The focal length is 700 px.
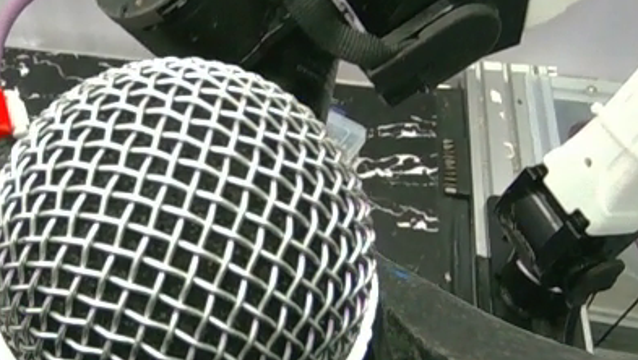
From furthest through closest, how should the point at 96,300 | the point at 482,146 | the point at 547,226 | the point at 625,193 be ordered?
1. the point at 482,146
2. the point at 547,226
3. the point at 625,193
4. the point at 96,300

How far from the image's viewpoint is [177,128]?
82mm

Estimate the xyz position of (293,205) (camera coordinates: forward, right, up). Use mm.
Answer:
(84, -3, -3)

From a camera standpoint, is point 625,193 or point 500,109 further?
point 500,109

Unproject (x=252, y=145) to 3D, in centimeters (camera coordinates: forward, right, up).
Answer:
(8.4, -0.8, 0.4)

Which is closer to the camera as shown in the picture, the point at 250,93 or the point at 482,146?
the point at 250,93

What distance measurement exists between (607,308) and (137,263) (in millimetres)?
646

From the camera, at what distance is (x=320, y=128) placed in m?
0.095

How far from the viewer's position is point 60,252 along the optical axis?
0.255 ft

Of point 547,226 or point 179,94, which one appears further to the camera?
point 547,226

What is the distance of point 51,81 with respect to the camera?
30.45 inches

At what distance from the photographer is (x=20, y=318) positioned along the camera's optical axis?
3.19 inches

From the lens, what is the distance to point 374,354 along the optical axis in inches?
3.74

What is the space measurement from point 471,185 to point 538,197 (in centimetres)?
19.0

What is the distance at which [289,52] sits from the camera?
0.291m

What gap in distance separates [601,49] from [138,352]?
0.813 m

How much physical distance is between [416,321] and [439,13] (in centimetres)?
20.8

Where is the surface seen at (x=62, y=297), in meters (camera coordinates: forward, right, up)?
(0.077, -0.029, -0.013)

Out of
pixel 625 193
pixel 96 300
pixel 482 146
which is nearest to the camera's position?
pixel 96 300

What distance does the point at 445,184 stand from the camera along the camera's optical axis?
73.2cm

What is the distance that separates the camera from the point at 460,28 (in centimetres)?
27.8

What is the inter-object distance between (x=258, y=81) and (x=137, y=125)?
19 mm

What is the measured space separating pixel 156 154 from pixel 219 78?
0.015 m
